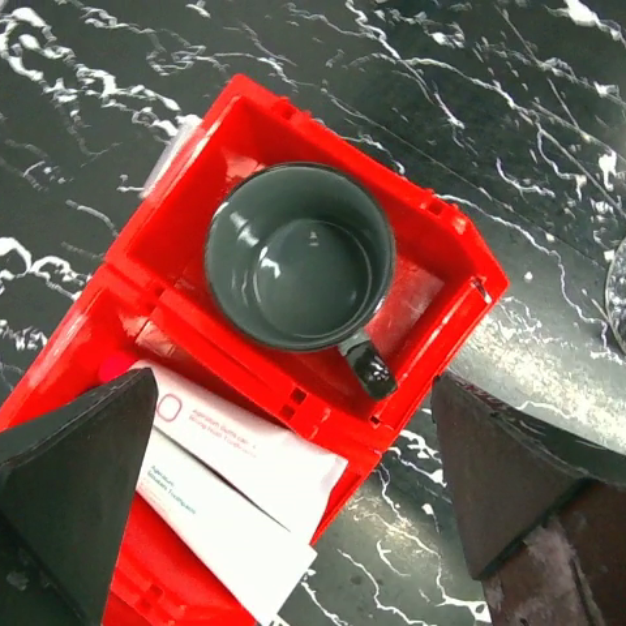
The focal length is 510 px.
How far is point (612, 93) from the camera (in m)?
0.308
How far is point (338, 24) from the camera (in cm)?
33.3
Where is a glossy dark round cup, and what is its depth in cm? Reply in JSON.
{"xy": [300, 244], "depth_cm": 29.1}
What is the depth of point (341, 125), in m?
0.330
